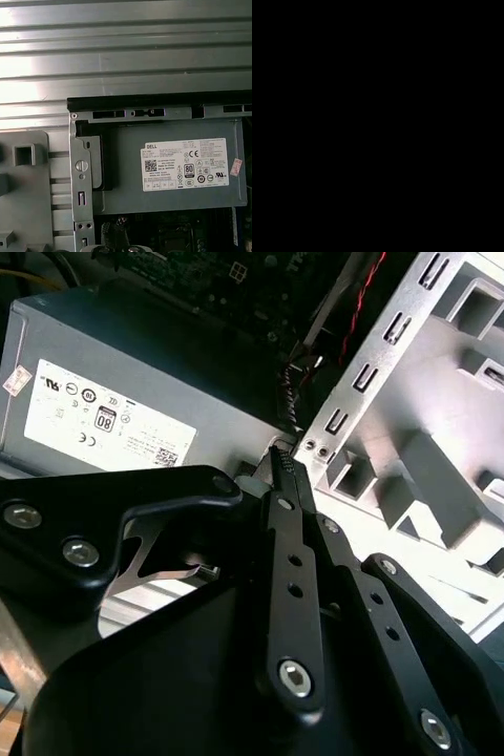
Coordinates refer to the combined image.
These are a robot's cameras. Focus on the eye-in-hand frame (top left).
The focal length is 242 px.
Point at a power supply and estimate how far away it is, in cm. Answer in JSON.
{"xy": [178, 173], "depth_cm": 21.2}
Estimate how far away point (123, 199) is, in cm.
21.0
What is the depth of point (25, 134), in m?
0.364
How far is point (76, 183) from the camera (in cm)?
19.7
